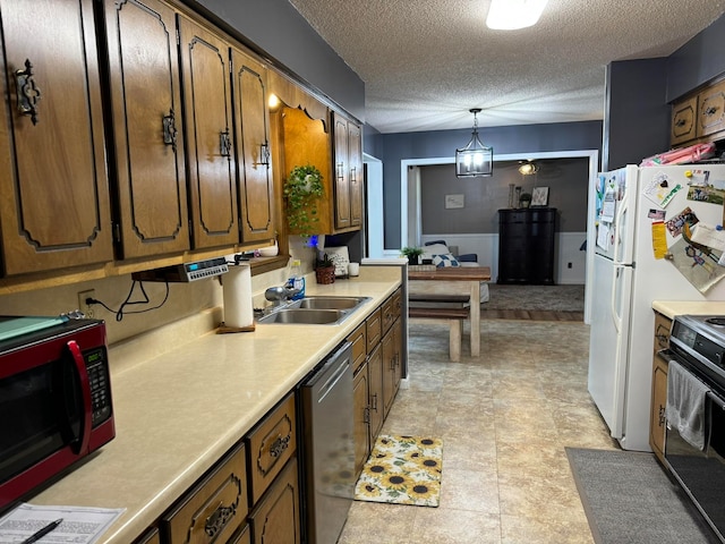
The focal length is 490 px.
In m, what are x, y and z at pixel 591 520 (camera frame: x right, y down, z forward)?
(1.02, 1.11, 2.20)

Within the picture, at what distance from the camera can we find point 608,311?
3.00 m

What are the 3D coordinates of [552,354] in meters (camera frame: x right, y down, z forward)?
(1.81, 0.78, 4.71)

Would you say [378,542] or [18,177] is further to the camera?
[378,542]

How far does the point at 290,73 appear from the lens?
2539 millimetres

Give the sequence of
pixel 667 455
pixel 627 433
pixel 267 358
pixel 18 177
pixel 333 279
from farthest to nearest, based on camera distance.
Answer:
pixel 333 279 > pixel 627 433 > pixel 667 455 > pixel 267 358 > pixel 18 177

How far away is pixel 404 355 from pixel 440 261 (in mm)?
2798

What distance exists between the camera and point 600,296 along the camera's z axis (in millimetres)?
3199

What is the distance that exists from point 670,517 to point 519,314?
4364mm

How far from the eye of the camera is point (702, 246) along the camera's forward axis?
258 cm

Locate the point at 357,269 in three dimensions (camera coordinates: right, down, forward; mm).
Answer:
(-40, -22, 3869)

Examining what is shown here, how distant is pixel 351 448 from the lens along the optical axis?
2217 mm

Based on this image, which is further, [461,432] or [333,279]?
[333,279]

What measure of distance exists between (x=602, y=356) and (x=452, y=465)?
1260mm

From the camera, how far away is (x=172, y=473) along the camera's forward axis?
1.04 m

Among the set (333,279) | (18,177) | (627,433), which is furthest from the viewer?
(333,279)

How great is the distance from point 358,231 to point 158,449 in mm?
3015

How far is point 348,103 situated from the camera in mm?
3607

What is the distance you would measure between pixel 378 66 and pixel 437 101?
129 centimetres

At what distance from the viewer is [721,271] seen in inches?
102

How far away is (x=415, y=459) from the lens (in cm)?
277

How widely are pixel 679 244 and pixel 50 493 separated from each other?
9.42ft

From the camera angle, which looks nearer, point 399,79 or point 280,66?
point 280,66
